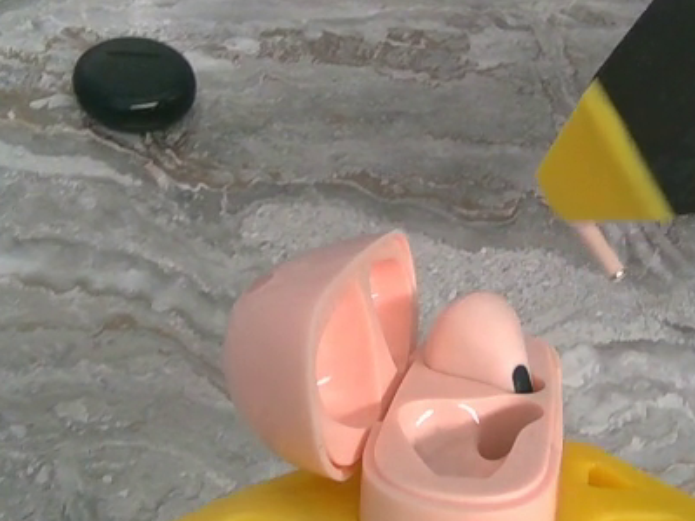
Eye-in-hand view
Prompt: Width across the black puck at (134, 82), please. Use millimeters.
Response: 49 mm.

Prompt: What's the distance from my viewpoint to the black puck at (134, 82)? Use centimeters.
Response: 28.7 cm.

